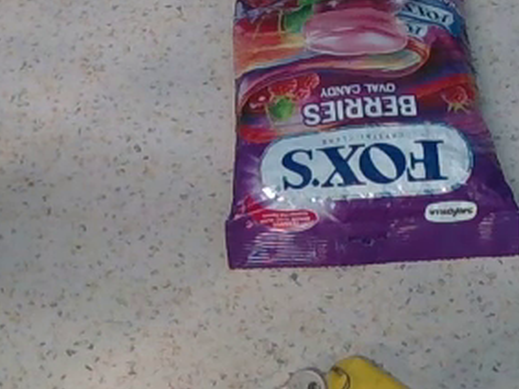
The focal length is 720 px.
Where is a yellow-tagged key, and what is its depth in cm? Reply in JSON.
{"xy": [362, 384], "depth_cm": 31.5}
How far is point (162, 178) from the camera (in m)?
0.370
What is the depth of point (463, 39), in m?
0.360
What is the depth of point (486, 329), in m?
0.321
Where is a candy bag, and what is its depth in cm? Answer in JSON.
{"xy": [365, 164], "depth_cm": 33.0}
